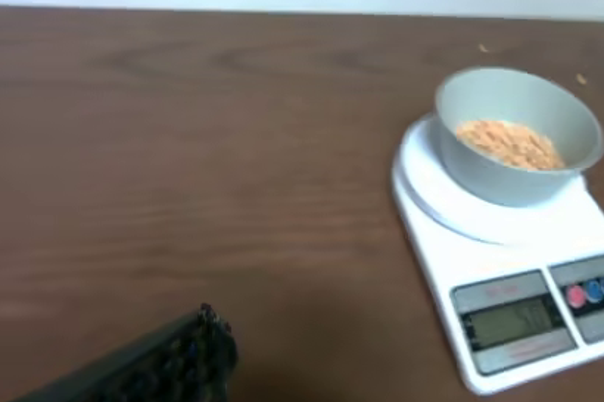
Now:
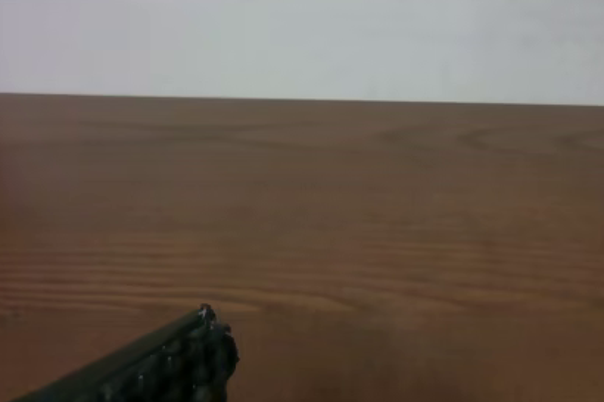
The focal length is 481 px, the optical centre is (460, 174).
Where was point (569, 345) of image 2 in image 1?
[330, 301]
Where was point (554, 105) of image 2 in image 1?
[332, 13]
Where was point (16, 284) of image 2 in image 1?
out of view
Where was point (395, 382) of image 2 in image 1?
hidden
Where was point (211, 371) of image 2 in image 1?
on the gripper
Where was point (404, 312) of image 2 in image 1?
[134, 298]
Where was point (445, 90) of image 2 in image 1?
out of view
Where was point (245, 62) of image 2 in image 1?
out of view
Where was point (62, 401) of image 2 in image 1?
on the gripper
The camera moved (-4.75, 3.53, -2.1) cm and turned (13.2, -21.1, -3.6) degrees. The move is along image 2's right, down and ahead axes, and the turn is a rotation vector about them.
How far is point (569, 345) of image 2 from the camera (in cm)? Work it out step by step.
Same point in image 1: (330, 301)
Lens distortion: small
Corrected for the turn = (330, 301) rotated by (-13.2, 21.1, 3.6) degrees = (496, 420)
Disparity in y = 420 - 345 = 75 px
Pixels from centre = 420 - 174 = 246 px
Depth = (focal length * move down - pixels from centre * move ahead) / disparity = (481 * 3.53 - 246 * (-2.1)) / 75 = (1697.93 - (-516.6)) / 75 = 2214.53 / 75 = 29.5 cm
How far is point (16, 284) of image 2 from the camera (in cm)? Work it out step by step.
Same point in image 1: out of view, so can't triangulate
Depth by eye: about 31.5 cm
